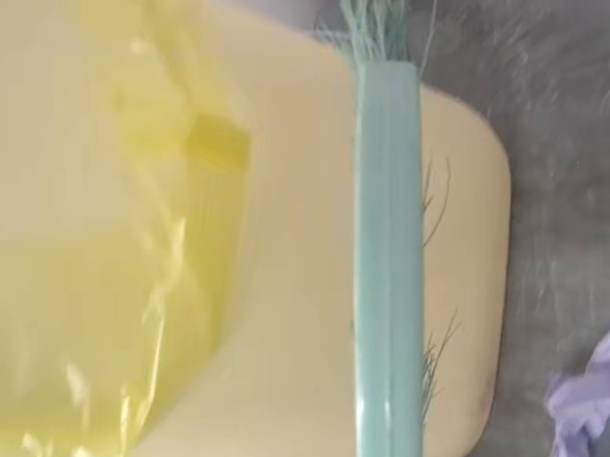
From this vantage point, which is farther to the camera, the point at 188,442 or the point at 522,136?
the point at 522,136

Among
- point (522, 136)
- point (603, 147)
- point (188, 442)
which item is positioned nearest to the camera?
point (188, 442)

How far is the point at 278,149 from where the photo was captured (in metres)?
0.23

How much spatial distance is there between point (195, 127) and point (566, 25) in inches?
6.96

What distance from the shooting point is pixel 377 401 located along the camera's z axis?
0.09 metres

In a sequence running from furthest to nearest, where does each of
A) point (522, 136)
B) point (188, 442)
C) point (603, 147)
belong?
1. point (522, 136)
2. point (603, 147)
3. point (188, 442)

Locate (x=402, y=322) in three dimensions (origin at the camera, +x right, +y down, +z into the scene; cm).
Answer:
(1.4, 1.3, 8.5)

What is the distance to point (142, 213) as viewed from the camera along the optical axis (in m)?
0.20

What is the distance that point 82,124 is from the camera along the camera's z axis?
0.20 metres

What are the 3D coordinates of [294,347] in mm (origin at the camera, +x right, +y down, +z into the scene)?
(-3, 42, 226)

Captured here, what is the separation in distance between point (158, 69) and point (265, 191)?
0.156 ft

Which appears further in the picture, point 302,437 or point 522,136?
point 522,136

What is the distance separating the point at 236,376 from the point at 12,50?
0.369 ft

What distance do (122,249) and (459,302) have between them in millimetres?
140

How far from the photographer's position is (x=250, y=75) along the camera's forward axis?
0.745 ft

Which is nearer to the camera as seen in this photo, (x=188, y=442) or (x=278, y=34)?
(x=188, y=442)

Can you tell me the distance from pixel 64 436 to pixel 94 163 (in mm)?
77

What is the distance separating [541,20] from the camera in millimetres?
292

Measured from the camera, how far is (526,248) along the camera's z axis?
0.903 ft

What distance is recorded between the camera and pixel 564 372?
9.54 inches

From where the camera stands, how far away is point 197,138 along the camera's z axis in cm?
20.2

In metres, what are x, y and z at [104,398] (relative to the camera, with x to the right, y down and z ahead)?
(-0.060, 0.049, 0.194)
